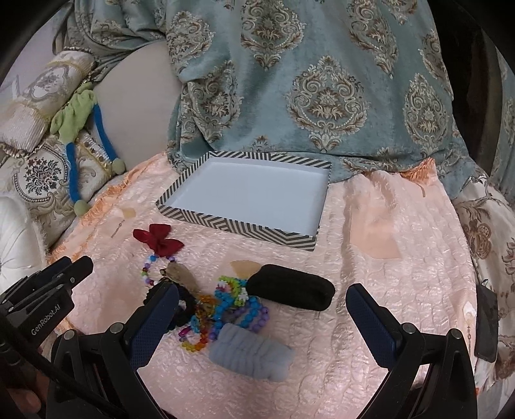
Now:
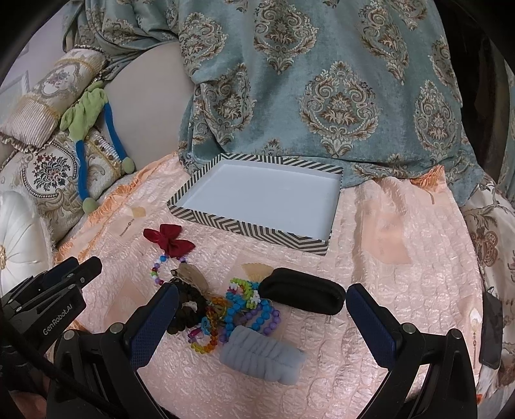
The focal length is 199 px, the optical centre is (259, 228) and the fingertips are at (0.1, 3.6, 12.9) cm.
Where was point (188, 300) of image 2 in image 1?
[179, 299]
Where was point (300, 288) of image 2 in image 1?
[289, 285]
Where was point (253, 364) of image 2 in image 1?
[242, 361]
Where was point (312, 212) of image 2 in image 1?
[300, 208]
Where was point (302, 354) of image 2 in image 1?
[291, 351]
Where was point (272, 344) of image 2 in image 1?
[260, 342]
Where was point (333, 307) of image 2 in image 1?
[321, 303]
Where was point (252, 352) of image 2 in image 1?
[241, 349]
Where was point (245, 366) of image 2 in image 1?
[234, 364]
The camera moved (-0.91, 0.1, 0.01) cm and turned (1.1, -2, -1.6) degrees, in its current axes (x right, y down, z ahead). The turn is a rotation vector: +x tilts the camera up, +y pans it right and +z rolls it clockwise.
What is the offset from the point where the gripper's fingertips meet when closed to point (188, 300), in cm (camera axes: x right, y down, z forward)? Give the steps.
Match in image 1: (179, 299)
Lens distortion: too large to triangulate
Depth by eye ~ 23.8 cm
Right of the camera ~ -9.4 cm
Down from the camera ~ 9.5 cm
Offset = (right, down, depth) - fingertips = (-9.4, 9.5, 23.8) - (0.1, 3.6, 12.9) = (-9.5, 5.9, 10.9) cm
Would closing now pinch that exact spot? no
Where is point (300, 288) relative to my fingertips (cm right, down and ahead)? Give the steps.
Match in image 1: (289, 285)
Lens distortion: small
With the camera's turn undone = (289, 285) rotated by (-1.1, 2, 1.6) degrees = (295, 290)
Disparity in x = 295 - 300 = -5 px, too small to triangulate
Depth by eye ~ 22.8 cm
Right of the camera ~ 5.0 cm
Down from the camera ~ 7.2 cm
Offset = (right, down, depth) - fingertips = (5.0, 7.2, 22.8) - (0.1, 3.6, 12.9) = (4.9, 3.6, 9.9) cm
Would closing now pinch that exact spot? no
